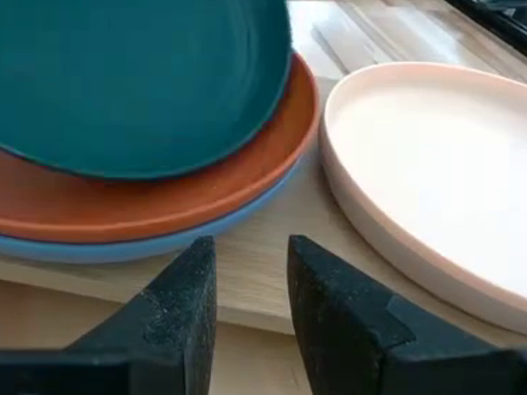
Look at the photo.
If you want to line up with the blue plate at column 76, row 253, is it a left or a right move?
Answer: left
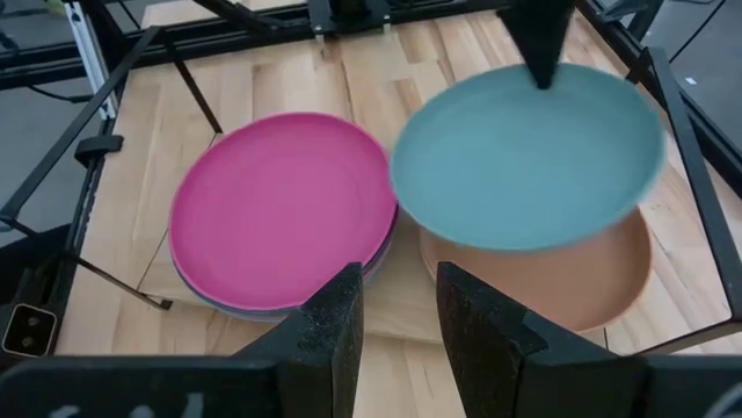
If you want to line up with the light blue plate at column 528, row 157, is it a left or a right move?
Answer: right
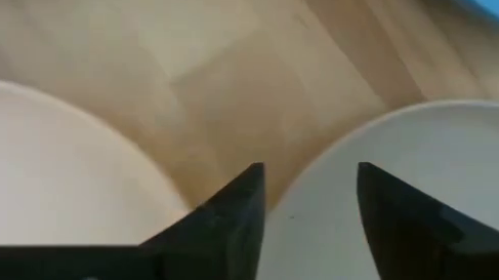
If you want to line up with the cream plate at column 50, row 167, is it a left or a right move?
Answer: left
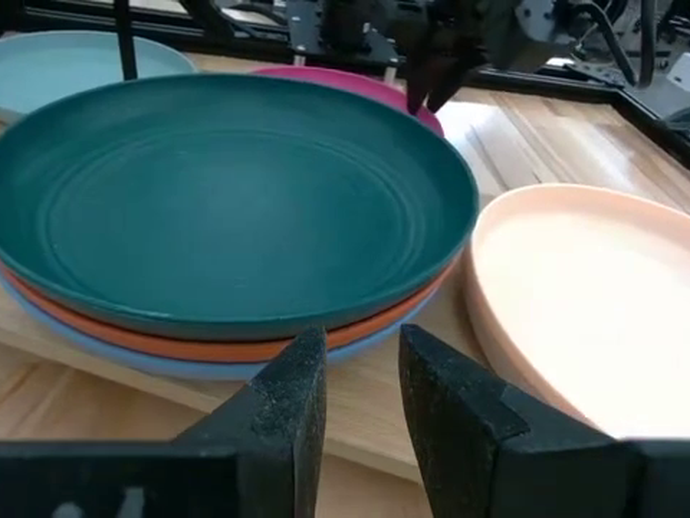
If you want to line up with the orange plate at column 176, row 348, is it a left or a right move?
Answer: left
